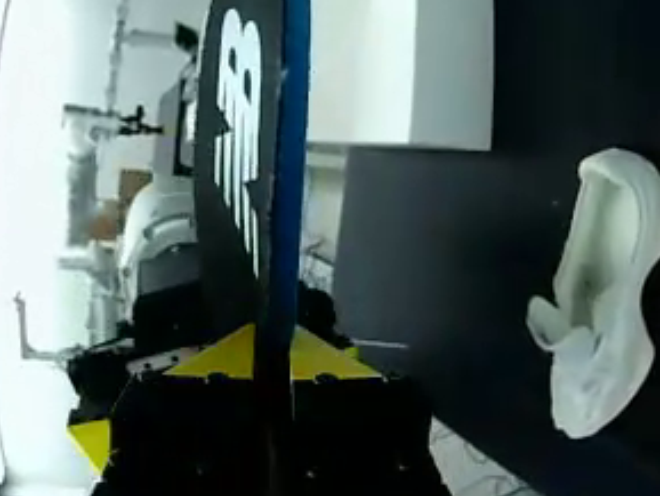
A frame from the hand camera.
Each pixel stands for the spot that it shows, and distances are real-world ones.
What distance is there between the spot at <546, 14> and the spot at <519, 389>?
About 46.1 cm.
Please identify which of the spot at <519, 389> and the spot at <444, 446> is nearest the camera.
The closer one is the spot at <519, 389>.
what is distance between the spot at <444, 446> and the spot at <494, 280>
141.3 cm
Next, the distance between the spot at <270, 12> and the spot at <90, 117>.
Straight line: 171.4 cm.
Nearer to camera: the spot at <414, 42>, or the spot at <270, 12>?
The spot at <270, 12> sits closer.
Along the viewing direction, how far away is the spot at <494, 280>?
I'd say 61.2 cm.
